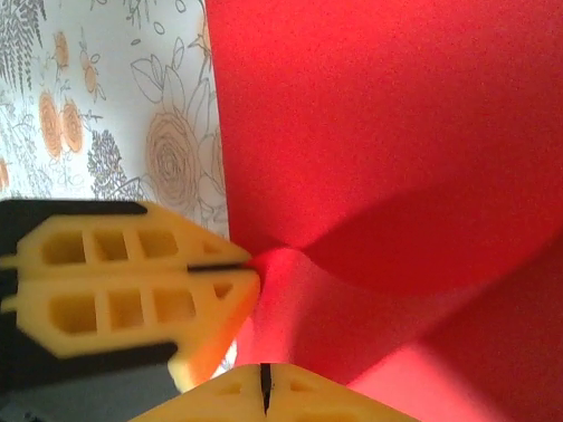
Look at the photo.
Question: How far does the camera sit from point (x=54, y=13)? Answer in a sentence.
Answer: From the viewpoint of this photo, point (x=54, y=13) is 221 mm away.

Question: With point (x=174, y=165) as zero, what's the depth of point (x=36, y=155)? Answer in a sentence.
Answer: Along the viewing axis, point (x=36, y=155) lies beyond point (x=174, y=165) by 141 mm.

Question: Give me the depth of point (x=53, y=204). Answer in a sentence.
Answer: From the lens, point (x=53, y=204) is about 113 mm away.

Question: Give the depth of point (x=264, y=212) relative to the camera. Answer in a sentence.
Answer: The camera is separated from point (x=264, y=212) by 127 mm.

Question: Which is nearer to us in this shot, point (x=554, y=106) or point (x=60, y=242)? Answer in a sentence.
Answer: Comparing point (x=554, y=106) and point (x=60, y=242), the smaller distance from the camera belongs to point (x=554, y=106).

